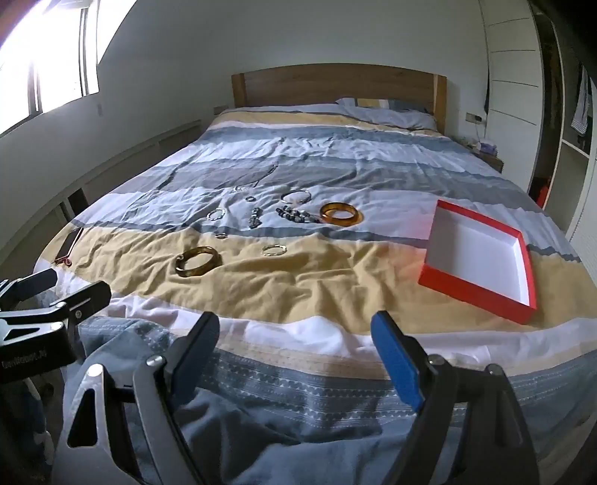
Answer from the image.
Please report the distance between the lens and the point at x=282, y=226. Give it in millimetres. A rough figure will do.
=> 411
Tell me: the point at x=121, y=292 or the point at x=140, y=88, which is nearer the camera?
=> point at x=121, y=292
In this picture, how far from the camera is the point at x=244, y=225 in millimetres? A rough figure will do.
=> 425
